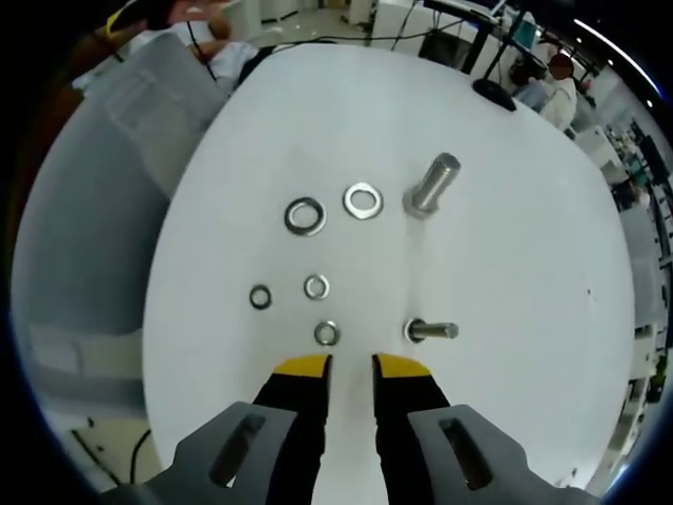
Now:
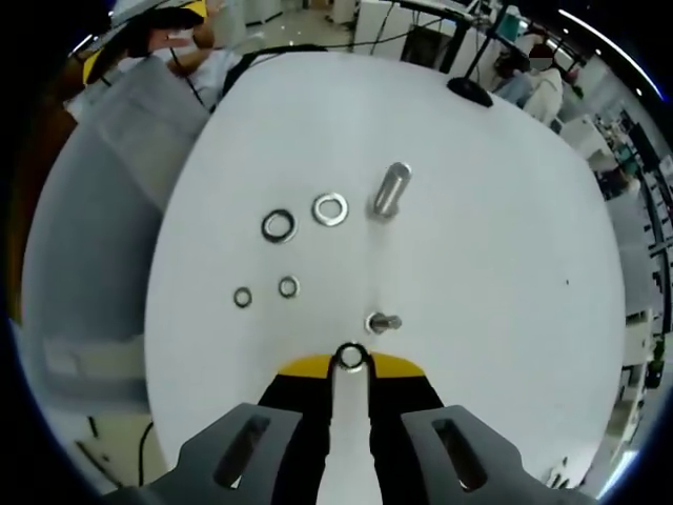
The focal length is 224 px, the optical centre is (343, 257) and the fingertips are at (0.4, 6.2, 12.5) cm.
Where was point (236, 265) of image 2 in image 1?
[252, 258]
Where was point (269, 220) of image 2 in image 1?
[294, 209]
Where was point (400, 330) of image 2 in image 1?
[453, 340]
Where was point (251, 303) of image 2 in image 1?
[271, 304]
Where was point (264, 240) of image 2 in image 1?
[287, 231]
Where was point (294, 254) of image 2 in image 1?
[322, 248]
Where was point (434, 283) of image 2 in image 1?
[475, 288]
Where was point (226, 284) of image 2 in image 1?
[240, 280]
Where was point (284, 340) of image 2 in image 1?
[309, 347]
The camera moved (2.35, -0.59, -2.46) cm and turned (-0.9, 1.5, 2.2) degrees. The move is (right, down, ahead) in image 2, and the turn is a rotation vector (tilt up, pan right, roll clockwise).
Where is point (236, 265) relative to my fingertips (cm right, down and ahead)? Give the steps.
In image 1: (252, 258)
Lens distortion: too large to triangulate
Depth ≈ 19.2 cm
Right of the camera ≈ -10.0 cm
Down from the camera ≈ 0.7 cm
Offset = (right, down, depth) - fingertips = (-10.0, 0.7, 19.2) - (0.4, 6.2, 12.5) = (-10.4, -5.5, 6.7) cm
Between the fingers? no
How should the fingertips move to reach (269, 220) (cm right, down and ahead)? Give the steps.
In image 1: (294, 209)
Lens distortion: too large to triangulate
Depth ≈ 20.6 cm
Right of the camera ≈ -7.1 cm
Down from the camera ≈ -3.6 cm
Offset = (right, down, depth) - fingertips = (-7.1, -3.6, 20.6) - (0.4, 6.2, 12.5) = (-7.5, -9.8, 8.1) cm
Between the fingers? no
